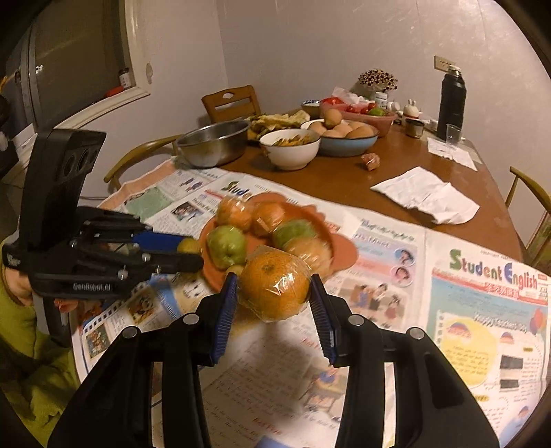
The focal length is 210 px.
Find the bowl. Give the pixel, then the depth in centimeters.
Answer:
[344, 255], 18.9 centimeters

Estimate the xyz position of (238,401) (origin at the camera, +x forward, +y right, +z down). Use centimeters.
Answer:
(12.0, -2.6, 13.4)

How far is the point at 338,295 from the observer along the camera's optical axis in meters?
0.18

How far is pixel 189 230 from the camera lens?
0.28 m

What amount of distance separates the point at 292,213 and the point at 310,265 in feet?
0.36

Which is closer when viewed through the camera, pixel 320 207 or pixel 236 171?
pixel 320 207

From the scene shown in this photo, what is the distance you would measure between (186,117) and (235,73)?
473 millimetres

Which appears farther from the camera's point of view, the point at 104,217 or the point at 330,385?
the point at 104,217

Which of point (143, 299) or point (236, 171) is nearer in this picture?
point (143, 299)

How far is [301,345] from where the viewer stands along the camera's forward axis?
154mm

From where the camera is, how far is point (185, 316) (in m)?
0.08

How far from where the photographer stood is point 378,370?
0.163 ft

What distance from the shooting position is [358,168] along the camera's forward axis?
1.240 ft

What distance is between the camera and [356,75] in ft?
2.77

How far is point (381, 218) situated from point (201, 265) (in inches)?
9.00

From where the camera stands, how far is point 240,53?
40.87 inches

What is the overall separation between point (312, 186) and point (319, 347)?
0.25 metres

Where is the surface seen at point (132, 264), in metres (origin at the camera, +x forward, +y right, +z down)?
(0.116, -0.093, 0.025)
